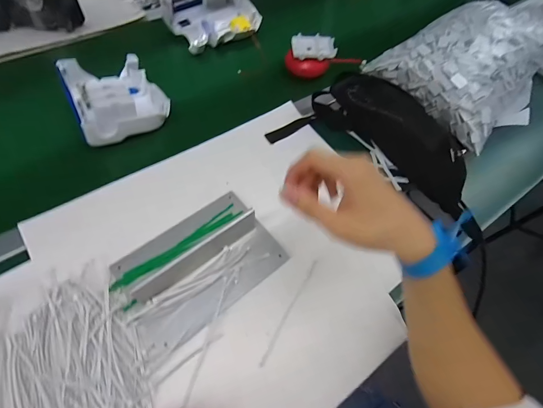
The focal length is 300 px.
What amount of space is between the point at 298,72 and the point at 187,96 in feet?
0.89

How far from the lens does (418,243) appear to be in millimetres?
270

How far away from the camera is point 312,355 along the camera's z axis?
0.41m

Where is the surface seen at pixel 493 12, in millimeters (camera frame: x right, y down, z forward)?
(401, -345, 551)

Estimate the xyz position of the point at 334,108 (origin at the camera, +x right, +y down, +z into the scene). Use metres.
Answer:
(0.121, -0.183, 0.587)

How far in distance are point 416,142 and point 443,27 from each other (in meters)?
0.25

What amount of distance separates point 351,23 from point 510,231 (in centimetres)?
96.6

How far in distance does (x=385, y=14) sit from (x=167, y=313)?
116.9 cm

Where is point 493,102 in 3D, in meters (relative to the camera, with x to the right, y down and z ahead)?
(0.386, -0.176, 0.532)

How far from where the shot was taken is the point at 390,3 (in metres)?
1.04

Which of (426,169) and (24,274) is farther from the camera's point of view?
(426,169)

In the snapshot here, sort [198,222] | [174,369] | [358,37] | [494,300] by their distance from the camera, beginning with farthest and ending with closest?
[494,300], [358,37], [198,222], [174,369]

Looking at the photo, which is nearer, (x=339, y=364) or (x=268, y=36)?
(x=339, y=364)

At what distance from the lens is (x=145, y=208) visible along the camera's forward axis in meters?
0.52

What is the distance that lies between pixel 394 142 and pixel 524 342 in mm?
1265

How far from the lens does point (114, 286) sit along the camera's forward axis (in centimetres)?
39.2

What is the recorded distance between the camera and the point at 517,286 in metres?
1.17

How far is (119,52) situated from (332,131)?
1.616 ft

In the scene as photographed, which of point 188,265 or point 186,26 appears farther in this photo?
point 186,26

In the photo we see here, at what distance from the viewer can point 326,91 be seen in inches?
22.33

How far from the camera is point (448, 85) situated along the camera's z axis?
530 mm

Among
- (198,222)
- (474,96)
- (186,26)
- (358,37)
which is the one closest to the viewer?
(198,222)

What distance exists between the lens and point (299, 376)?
0.40 metres
